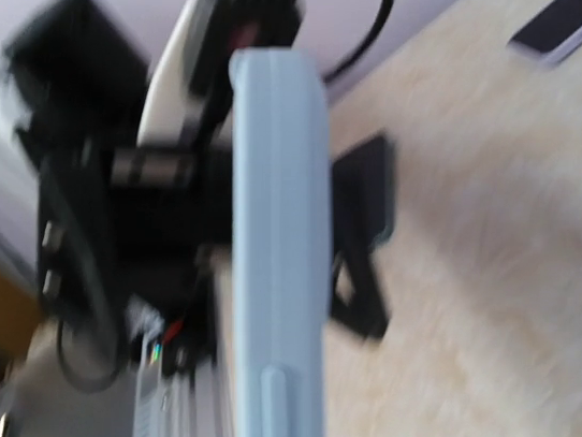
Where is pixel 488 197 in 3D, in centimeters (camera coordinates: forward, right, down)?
(41.0, 15.2, -1.6)

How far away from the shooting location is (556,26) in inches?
18.11

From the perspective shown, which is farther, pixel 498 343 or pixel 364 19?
pixel 364 19

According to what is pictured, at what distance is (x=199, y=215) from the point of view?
0.807 feet

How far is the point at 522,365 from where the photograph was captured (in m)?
0.303

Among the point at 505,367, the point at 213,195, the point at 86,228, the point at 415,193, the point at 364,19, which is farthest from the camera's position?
the point at 364,19

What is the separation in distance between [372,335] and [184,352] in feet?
1.200

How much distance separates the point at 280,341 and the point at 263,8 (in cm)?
14.9

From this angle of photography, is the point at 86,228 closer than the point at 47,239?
Yes

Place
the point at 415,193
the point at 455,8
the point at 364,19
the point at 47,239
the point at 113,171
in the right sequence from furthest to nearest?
the point at 364,19 > the point at 455,8 > the point at 415,193 > the point at 113,171 > the point at 47,239

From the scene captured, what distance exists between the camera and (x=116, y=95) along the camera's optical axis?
0.920 ft

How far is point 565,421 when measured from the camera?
0.865ft

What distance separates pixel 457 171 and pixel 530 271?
136mm

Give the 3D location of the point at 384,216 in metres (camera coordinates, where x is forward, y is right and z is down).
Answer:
(0.468, 0.081, -0.002)

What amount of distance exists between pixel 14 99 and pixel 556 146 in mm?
396

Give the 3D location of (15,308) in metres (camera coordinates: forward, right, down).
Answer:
(1.560, -0.845, 0.279)

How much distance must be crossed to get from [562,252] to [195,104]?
0.826 ft

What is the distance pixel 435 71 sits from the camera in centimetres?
58.3

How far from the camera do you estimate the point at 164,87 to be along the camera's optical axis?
224 mm

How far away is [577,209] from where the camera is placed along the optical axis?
344 mm

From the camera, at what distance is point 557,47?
43.9 centimetres

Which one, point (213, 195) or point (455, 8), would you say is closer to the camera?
point (213, 195)

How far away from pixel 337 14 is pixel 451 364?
0.505 meters
